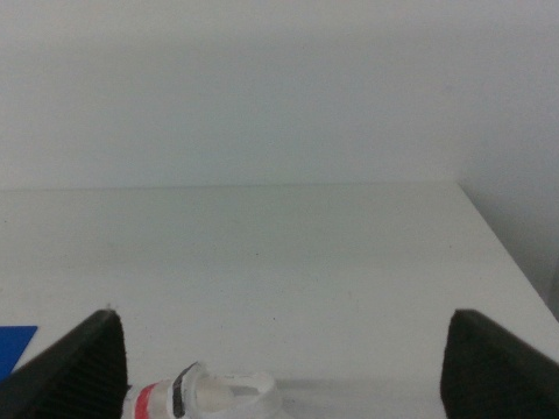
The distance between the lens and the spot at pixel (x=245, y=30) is 22.3 inches.
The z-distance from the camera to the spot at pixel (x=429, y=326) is 15.9 inches.
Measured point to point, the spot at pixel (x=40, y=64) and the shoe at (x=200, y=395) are 18.3 inches apart.
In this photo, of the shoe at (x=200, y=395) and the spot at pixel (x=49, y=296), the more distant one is the spot at pixel (x=49, y=296).
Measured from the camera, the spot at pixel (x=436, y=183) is 25.5 inches away.
